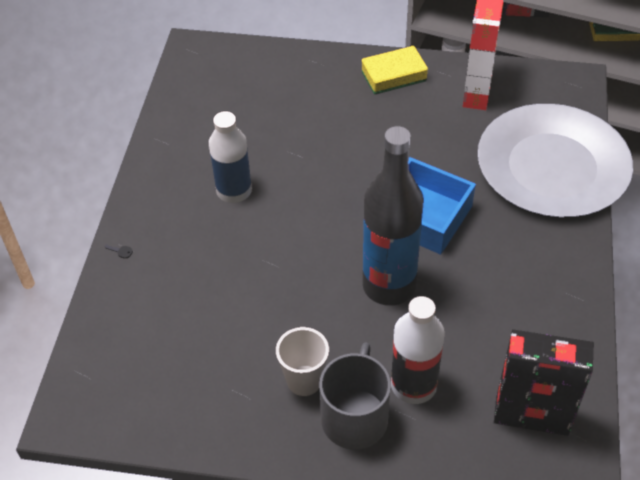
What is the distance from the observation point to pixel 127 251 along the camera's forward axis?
57.48 inches

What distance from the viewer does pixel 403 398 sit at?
1.30 metres

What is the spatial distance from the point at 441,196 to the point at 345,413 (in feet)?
1.47

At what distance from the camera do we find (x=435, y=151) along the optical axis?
5.166ft

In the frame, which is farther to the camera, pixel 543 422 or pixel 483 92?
pixel 483 92

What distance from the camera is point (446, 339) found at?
1359 mm

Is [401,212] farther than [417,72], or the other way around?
[417,72]

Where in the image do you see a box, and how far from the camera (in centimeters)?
(482, 53), 153.7 centimeters

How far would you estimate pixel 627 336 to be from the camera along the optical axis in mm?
2153

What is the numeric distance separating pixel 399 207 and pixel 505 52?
4.178 feet

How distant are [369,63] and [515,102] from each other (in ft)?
0.82

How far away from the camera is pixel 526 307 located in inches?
54.67

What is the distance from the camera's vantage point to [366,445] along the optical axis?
49.50 inches

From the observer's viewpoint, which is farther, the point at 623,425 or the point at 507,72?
the point at 623,425

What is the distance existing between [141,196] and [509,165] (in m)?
0.57

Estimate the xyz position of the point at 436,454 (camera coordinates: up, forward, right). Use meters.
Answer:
(-0.270, 1.255, 0.146)

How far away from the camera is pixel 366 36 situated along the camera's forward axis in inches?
109.20

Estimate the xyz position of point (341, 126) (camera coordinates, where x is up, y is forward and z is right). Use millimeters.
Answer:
(183, 1613, 35)
